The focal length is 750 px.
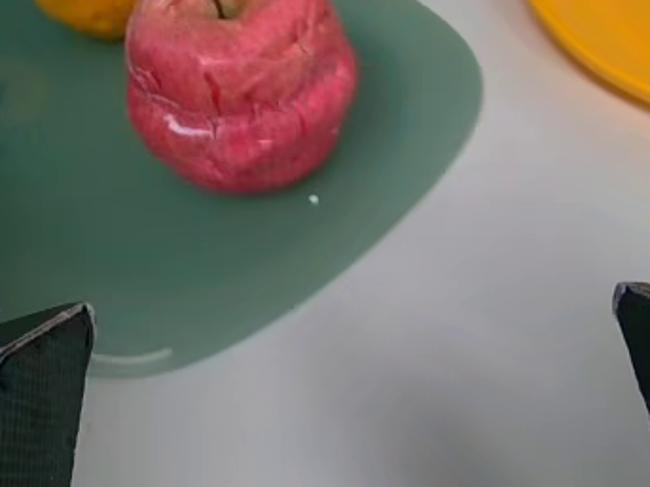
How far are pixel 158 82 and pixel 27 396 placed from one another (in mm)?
172

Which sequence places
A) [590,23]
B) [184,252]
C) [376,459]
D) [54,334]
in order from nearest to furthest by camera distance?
[54,334], [376,459], [184,252], [590,23]

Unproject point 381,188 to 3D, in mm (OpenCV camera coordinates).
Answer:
(20, -20, 271)

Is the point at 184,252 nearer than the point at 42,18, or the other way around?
the point at 184,252

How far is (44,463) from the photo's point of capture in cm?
7.6

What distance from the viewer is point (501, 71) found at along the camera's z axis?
30.5 centimetres

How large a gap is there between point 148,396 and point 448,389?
9.3 cm

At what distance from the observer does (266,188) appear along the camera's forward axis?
0.834 feet

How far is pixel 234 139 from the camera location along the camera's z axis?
23.3cm

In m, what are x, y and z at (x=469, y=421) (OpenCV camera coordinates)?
(0.042, 0.052, 0.219)

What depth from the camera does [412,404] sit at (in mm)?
225

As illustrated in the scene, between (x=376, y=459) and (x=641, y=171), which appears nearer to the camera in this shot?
(x=376, y=459)

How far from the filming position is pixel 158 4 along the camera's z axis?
0.237 metres

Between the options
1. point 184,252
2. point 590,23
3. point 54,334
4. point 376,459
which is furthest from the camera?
point 590,23

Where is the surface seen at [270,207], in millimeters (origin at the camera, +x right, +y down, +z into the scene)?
(-20, -13, 268)

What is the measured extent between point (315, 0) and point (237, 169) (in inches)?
2.29

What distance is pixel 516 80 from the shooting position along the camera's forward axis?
0.302m

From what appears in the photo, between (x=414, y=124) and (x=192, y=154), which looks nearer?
(x=192, y=154)

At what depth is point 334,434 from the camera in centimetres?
22.2

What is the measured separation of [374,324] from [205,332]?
0.055 m

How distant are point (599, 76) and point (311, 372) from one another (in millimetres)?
168

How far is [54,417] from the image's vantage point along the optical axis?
81 mm

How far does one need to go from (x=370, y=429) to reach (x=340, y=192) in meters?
0.089
